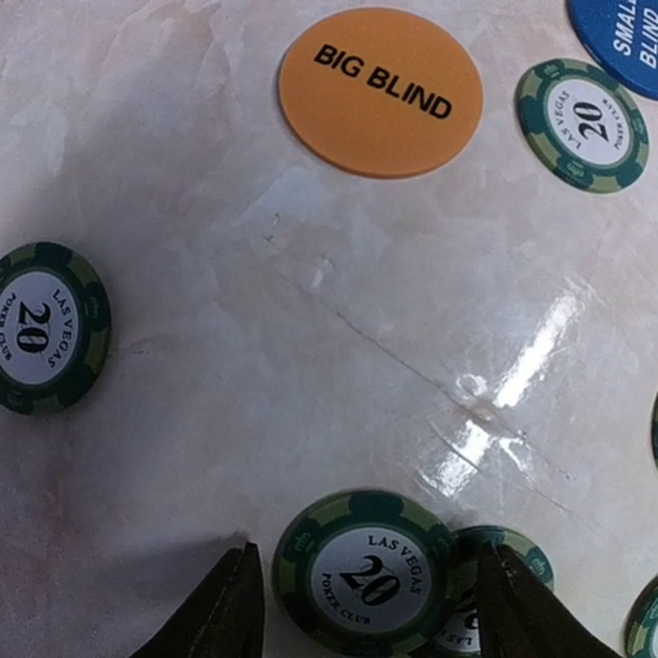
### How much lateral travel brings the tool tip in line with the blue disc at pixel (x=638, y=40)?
Right: 8.5 cm.

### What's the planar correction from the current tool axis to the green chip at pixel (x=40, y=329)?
Left: 7.4 cm, up: 4.6 cm.

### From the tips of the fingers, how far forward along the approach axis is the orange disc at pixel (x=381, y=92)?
5.6 cm.

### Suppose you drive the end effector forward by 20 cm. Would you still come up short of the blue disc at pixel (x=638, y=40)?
Nope.

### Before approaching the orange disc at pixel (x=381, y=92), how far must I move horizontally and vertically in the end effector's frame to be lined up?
Right: 0.3 cm, up: 9.1 cm.

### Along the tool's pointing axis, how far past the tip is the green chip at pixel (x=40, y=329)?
2.1 cm.

